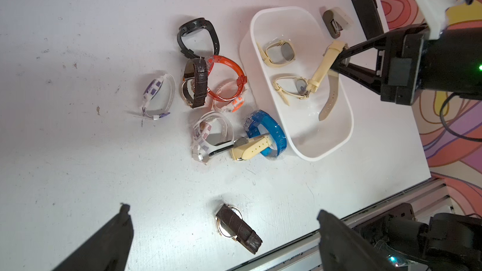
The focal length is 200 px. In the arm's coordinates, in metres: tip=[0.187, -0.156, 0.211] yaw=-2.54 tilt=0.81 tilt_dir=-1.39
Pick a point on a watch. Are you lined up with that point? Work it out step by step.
Watch: at (195, 69)
Where the gripper would land if lowered vertically: (165, 188)
Offset right in the picture ≈ 0.019 m
Offset up in the picture ≈ 0.143 m
Picture right, in the arm's axes = (cos(yaw), sin(yaw)) = (cos(-2.54), sin(-2.54)) = (-0.824, -0.566)
Picture up, in the arm's axes = (-sin(yaw), cos(yaw)) = (0.566, -0.824)
Move = offset right × picture right + offset up × picture up = 0.019 × (-0.824, -0.566) + 0.143 × (0.566, -0.824) = (0.065, -0.129) m
New position = tip + move = (0.187, -0.156) + (0.065, -0.129) = (0.252, -0.285) m
Length of the move = √(0.065² + (-0.129)²) = 0.144 m
Lined up (within 0.02 m)? 0.144 ≥ 0.02, so no
